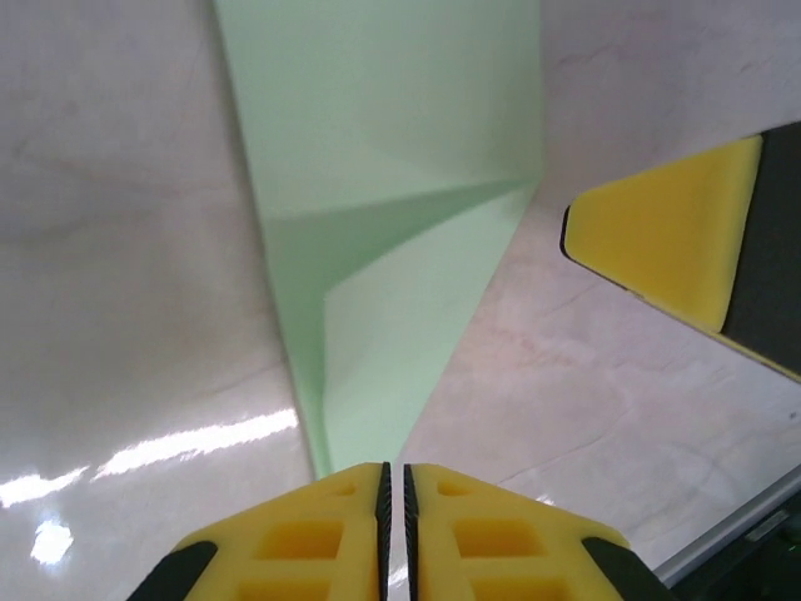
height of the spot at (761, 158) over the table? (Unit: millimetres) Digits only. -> 82
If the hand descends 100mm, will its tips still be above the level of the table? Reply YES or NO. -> NO
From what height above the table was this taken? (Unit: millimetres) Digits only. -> 126
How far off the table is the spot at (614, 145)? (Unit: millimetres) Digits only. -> 0
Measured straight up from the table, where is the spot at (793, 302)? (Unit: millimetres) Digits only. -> 89
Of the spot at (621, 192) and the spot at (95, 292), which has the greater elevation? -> spot at (621, 192)
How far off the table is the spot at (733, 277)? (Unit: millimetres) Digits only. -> 82
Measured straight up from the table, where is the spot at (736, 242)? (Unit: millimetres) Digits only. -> 81
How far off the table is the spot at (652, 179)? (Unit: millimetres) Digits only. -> 63
